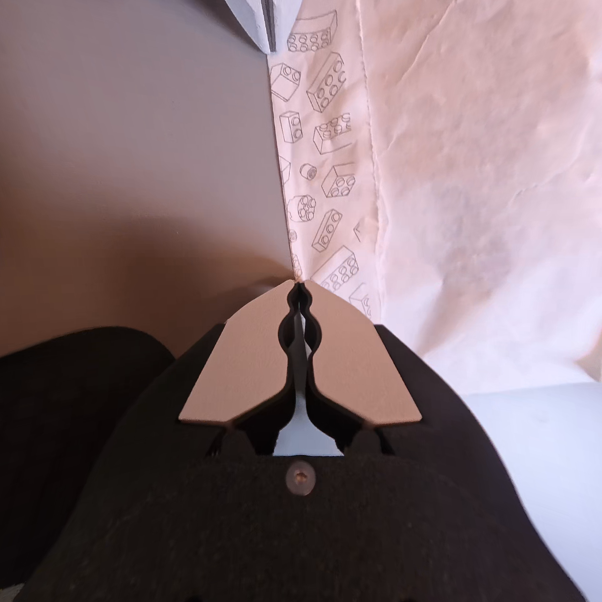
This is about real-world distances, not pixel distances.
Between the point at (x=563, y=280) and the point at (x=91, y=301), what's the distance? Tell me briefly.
Best guess: 0.237 meters.
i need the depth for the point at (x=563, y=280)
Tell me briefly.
Roughly 0.103 meters from the viewpoint.
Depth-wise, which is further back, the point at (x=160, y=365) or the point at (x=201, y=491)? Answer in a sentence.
My answer is the point at (x=160, y=365).
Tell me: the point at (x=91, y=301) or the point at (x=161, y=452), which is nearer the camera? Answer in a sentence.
That's the point at (x=161, y=452).
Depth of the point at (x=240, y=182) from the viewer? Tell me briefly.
0.143 meters, roughly.
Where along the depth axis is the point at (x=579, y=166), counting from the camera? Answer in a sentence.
The depth is 0.095 meters.
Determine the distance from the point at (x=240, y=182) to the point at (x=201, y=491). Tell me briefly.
Looks like 0.141 meters.
